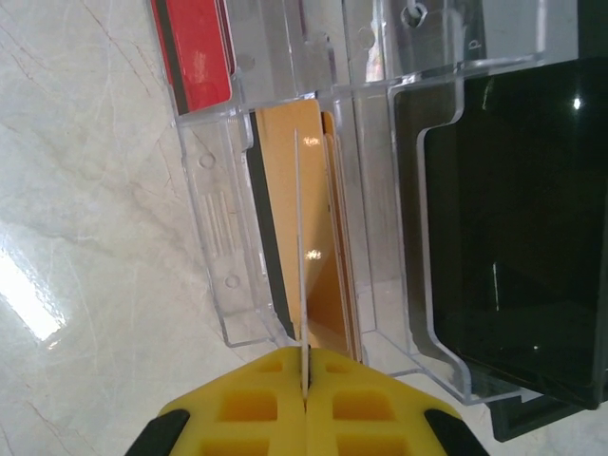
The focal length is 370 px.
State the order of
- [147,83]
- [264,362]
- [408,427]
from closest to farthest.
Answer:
[408,427]
[264,362]
[147,83]

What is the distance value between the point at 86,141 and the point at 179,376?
126 millimetres

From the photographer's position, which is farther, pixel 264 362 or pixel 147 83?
pixel 147 83

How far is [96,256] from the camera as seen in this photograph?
0.176 m

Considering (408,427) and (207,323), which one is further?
(207,323)

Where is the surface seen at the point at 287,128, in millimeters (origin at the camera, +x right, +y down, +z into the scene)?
(-4, -30, 113)

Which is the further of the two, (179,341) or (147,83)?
(179,341)

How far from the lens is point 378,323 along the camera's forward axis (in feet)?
0.639

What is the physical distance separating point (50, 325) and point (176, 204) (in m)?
0.085

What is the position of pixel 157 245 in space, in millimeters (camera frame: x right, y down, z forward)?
(-69, 8, 180)

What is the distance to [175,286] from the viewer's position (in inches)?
7.32

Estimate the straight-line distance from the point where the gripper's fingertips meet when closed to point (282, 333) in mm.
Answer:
113

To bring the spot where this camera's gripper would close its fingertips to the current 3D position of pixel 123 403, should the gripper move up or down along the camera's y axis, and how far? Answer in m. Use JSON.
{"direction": "down", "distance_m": 0.057}

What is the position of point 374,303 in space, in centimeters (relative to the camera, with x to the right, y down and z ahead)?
(3.9, 3.8, 19.1)

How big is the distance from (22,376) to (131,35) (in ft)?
0.558

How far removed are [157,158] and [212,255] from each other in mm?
53

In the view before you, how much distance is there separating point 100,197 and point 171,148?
0.039 meters

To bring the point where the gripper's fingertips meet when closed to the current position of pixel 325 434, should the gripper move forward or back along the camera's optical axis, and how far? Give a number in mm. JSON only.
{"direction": "back", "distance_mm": 36}

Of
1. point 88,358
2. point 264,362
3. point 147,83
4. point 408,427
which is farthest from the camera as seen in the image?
point 88,358

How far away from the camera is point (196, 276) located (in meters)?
0.187

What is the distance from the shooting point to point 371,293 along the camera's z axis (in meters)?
0.190

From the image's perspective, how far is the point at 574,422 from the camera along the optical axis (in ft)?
0.874

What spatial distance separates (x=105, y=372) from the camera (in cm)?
19.0

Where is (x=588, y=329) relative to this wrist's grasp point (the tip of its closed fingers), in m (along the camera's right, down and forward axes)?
(0.074, -0.009, 0.004)

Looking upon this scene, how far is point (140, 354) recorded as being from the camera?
7.53 inches

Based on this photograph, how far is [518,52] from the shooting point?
150 mm
